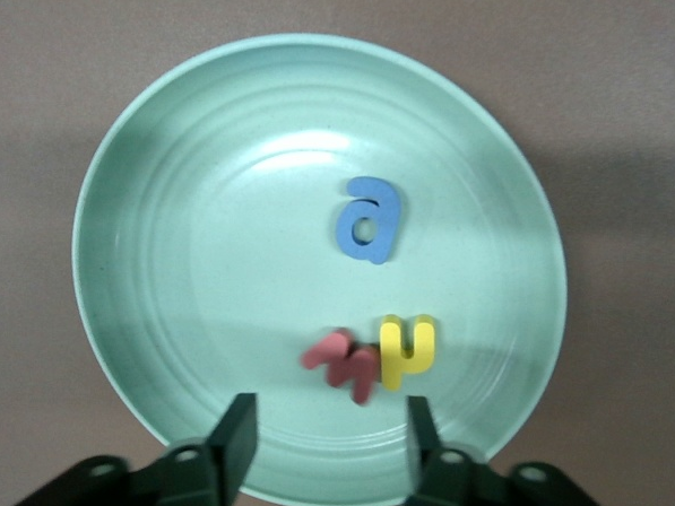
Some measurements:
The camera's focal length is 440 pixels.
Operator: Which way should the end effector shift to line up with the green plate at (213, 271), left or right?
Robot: Left
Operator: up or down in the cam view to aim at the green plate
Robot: Up
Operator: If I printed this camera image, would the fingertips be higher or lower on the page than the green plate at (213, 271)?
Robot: Lower
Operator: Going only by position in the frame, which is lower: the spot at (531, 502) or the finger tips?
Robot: The spot at (531, 502)
